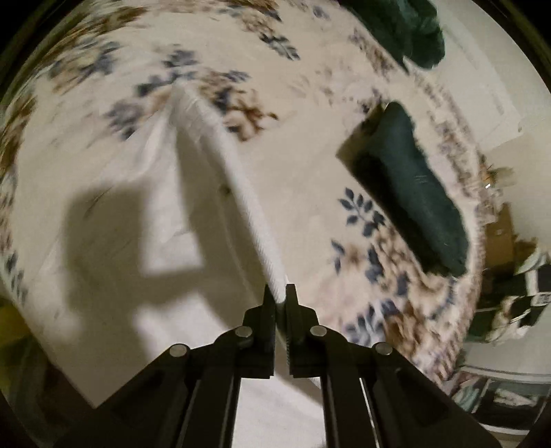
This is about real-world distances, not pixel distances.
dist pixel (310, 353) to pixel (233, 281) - 13.6 cm
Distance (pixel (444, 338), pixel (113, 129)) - 76.0 cm
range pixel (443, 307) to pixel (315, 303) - 37.6 cm
